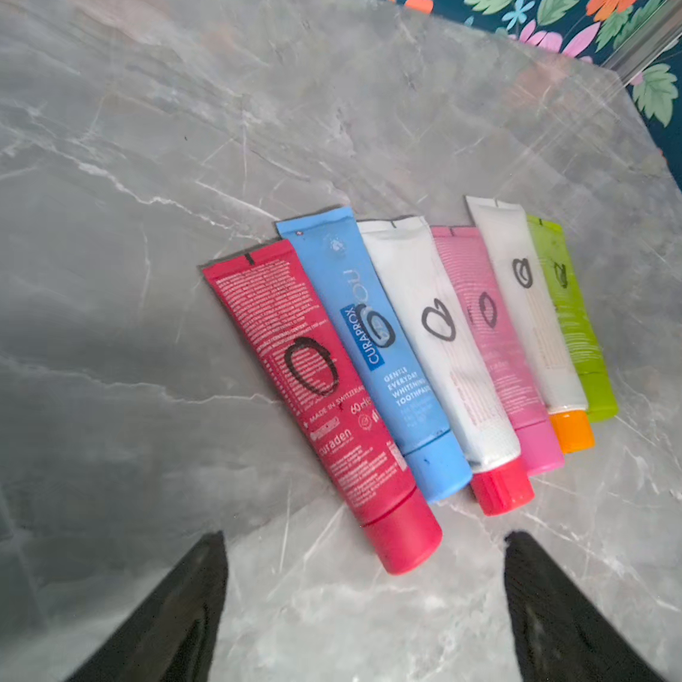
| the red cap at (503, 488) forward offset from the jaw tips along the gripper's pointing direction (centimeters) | 7.4 |
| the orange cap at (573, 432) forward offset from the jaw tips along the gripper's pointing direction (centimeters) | 11.1 |
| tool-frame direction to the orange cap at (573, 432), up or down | down |
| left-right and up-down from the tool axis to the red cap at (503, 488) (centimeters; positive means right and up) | (6.0, -6.3) |
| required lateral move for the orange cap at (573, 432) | right |
